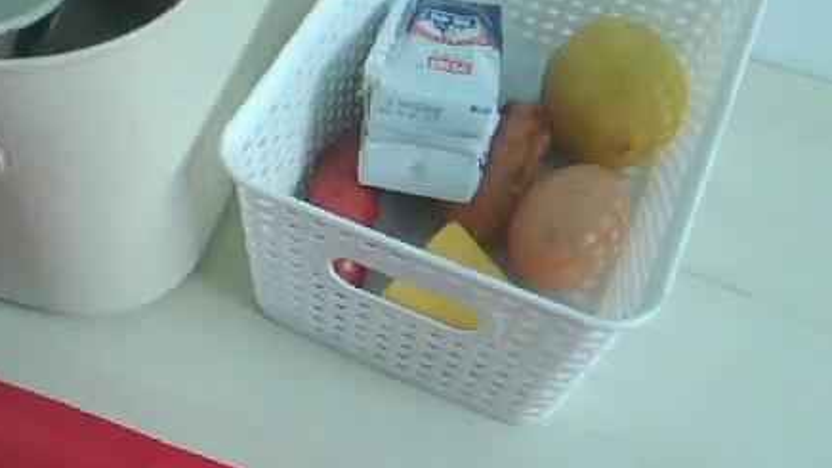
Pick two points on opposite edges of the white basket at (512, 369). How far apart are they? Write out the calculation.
Real size ≈ 14.5 cm
Edge pixels: (283, 53), (699, 194)
Size in the image = sqrt((699 - 283)^2 + (194 - 53)^2) = 439 px
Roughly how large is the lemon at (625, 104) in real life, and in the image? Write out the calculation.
Real size ≈ 6.1 cm
Edge pixels: (564, 42), (666, 145)
Size in the image = sqrt((666 - 564)^2 + (145 - 42)^2) = 145 px
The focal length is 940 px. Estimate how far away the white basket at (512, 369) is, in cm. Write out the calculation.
Depth = focal length * real size / size in the image = 940 * 14.5 / 439 = 31.0 cm
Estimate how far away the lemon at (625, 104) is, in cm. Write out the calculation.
Depth = focal length * real size / size in the image = 940 * 6.1 / 145 = 39.5 cm
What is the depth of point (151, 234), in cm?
32.6
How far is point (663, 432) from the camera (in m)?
0.35
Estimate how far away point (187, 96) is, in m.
0.28
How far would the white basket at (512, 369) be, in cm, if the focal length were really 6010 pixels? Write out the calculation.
Depth = focal length * real size / size in the image = 6010 * 14.5 / 439 = 198.5 cm
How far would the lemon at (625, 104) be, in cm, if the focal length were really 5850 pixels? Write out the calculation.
Depth = focal length * real size / size in the image = 5850 * 6.1 / 145 = 246.1 cm
